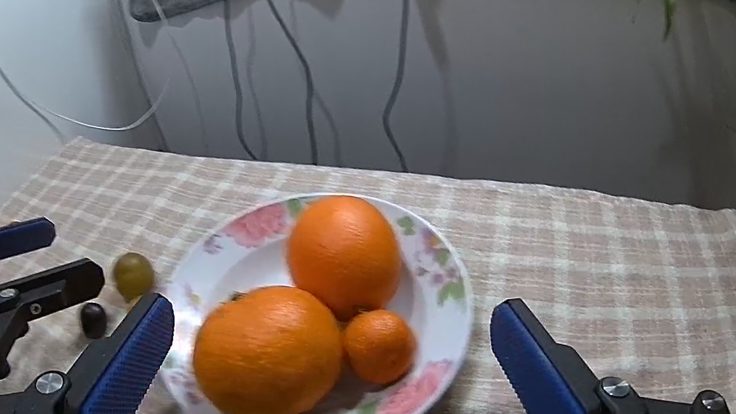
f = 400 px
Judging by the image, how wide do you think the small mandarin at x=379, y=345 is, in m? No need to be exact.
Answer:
Approximately 0.03 metres
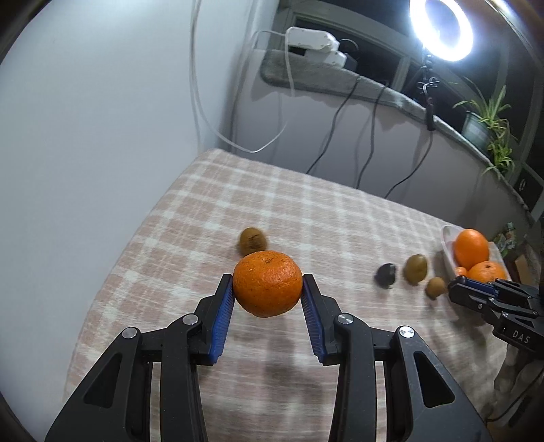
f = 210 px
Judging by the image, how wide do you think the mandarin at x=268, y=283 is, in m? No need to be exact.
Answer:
Approximately 0.04 metres
